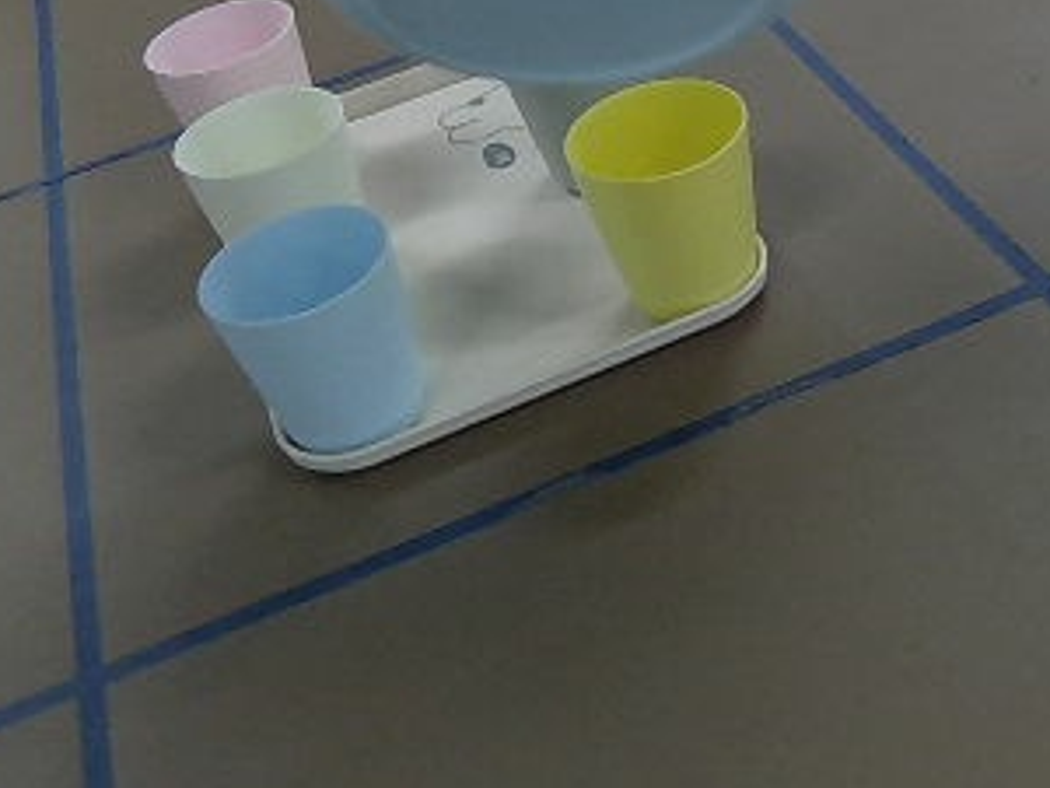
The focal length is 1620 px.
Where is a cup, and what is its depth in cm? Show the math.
Position in the image: (302, 299)
Opposite edges: (277, 221), (352, 447)
Size in pixels = sqrt((352 - 277)^2 + (447 - 221)^2) = 238 px
True size: about 9.8 cm
Distance = focal length * true size / size in pixels = 1620 * 9.8 / 238 = 66.7 cm
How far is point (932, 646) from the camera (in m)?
0.532
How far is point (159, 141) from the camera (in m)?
0.929
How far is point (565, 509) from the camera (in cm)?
61.8
